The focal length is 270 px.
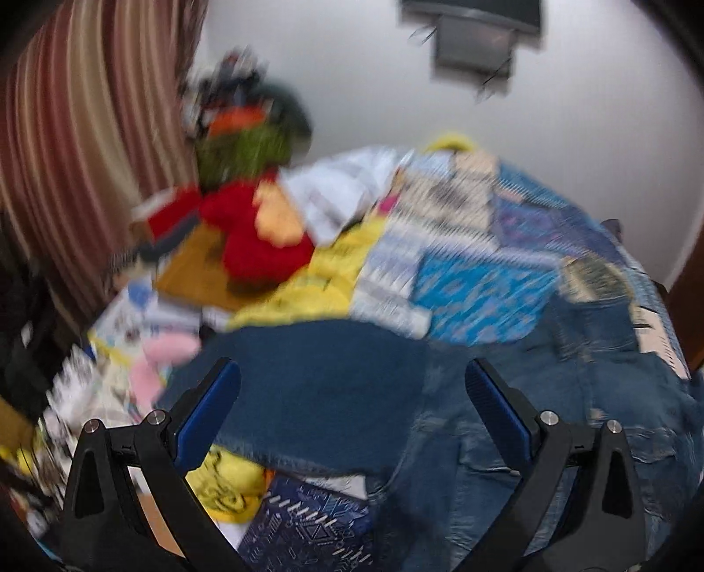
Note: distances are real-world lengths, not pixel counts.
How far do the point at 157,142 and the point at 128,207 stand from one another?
41.6 centimetres

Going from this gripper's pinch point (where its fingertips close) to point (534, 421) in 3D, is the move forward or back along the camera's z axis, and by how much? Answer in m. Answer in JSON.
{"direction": "back", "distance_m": 0.068}

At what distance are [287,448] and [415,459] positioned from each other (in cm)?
13.0

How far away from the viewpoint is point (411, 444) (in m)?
0.240

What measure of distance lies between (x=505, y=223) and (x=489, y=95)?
1049 mm

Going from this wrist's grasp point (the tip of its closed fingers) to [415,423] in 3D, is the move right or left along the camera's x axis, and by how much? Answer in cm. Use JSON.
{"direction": "right", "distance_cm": 6.7}

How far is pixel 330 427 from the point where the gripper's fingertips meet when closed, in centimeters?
14.7

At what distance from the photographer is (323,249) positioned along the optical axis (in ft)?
1.720

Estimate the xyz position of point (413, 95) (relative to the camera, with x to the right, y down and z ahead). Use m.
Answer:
(0.335, -1.031, 1.192)

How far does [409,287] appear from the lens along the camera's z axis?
16.06 inches

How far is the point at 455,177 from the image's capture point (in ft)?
2.149

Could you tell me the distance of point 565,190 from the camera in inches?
46.65

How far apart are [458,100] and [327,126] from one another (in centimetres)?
80.2

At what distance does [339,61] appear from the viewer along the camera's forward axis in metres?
1.153

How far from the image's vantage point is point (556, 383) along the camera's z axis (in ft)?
0.848

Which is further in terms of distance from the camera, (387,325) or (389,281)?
(389,281)

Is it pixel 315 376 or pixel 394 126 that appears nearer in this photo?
pixel 315 376

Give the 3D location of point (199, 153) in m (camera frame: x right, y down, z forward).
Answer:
(-0.892, -0.764, 1.263)

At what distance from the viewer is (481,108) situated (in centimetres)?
110.7

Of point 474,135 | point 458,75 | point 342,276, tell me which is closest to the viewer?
point 342,276

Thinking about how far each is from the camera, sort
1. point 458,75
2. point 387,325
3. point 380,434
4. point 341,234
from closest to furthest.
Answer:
point 380,434 → point 387,325 → point 341,234 → point 458,75

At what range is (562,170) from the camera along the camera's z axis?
111.8 cm

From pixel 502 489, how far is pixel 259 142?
161.4cm

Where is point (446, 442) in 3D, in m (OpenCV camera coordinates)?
(0.099, 0.168, 0.239)

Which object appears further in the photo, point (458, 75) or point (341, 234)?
point (458, 75)

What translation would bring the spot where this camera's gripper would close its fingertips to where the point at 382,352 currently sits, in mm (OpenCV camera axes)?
(34, 43, 169)

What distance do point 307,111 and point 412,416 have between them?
171.3cm
